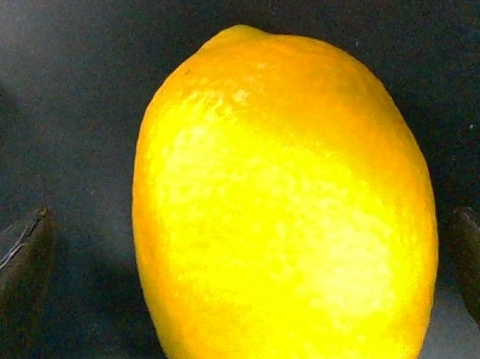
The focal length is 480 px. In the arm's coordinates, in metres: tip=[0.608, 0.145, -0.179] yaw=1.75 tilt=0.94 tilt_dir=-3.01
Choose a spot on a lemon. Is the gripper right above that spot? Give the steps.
Lemon: at (286, 215)
Spot straight below the gripper: (245, 224)
Gap right in the image ~ 0.004 m
Gap up in the image ~ -0.003 m
Image right, in the arm's axes = (cos(yaw), sin(yaw)) = (cos(1.75), sin(1.75)) = (-0.178, 0.984)
Image up, in the arm's axes = (-sin(yaw), cos(yaw)) = (-0.984, -0.178)
Move = gap right * image right + gap up * image up = 0.004 * (-0.178, 0.984) + (-0.003) * (-0.984, -0.178) = (0.002, 0.004) m
New position = tip + move = (0.608, 0.145) + (0.002, 0.004) = (0.610, 0.149) m
Length of the move = sqrt(0.002**2 + 0.004**2) = 0.004 m
Lined up (within 0.02 m)? 0.004 < 0.02, so yes
